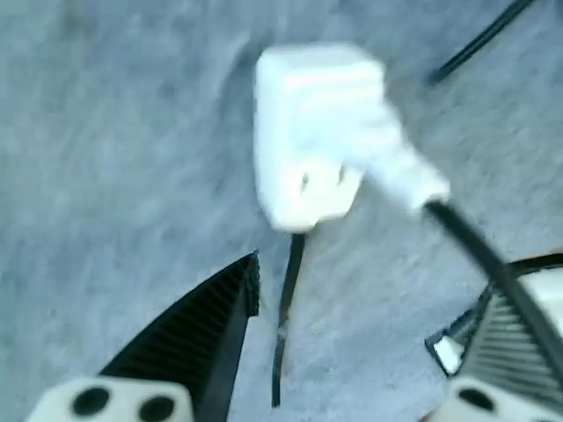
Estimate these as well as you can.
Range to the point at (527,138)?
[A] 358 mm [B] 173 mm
[B]
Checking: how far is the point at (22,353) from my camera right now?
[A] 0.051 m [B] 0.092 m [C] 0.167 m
[C]
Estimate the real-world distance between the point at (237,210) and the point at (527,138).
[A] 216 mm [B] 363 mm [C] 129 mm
[C]
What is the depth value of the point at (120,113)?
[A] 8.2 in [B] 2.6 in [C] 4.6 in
[C]
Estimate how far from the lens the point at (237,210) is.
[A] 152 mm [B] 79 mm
[A]
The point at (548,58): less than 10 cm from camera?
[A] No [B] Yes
[A]
